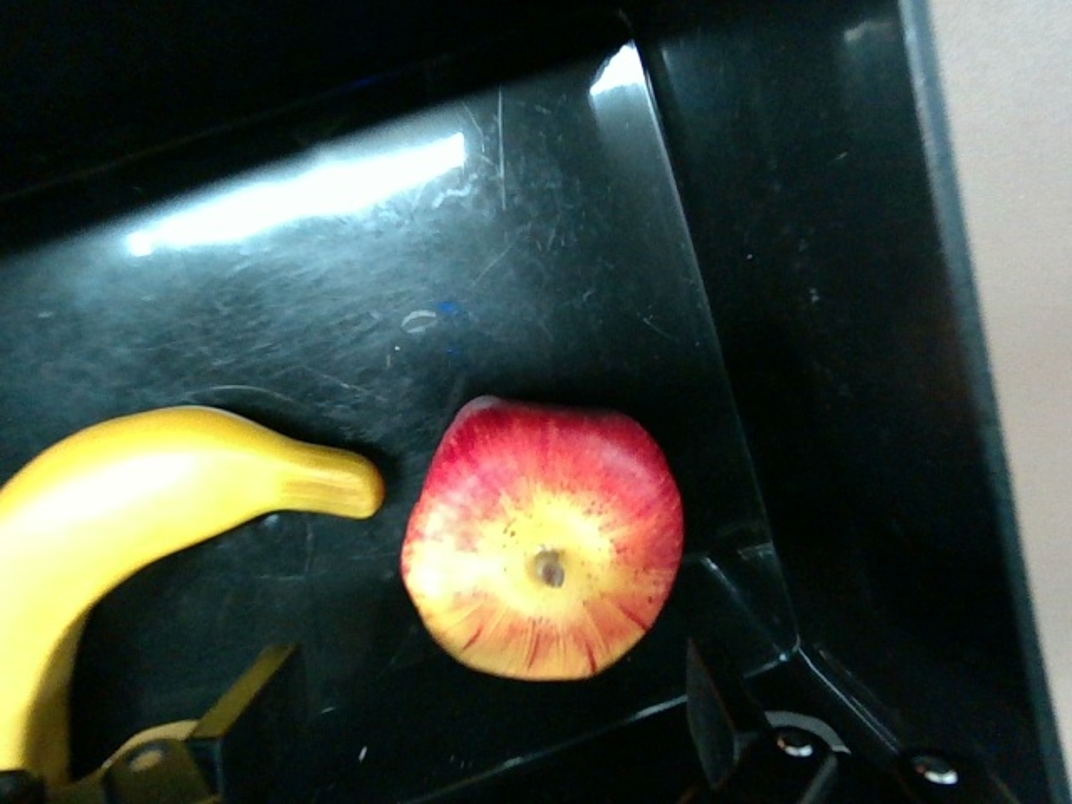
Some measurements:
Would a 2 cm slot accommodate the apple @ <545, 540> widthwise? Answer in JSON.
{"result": false}
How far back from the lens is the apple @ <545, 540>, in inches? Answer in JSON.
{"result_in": 5.6}
